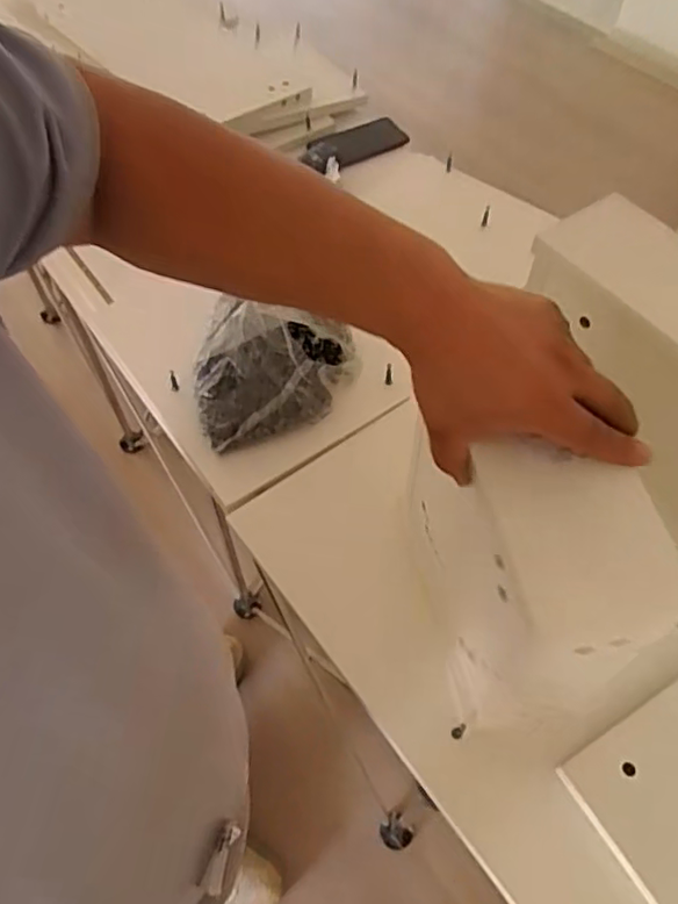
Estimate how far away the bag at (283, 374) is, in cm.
80.7
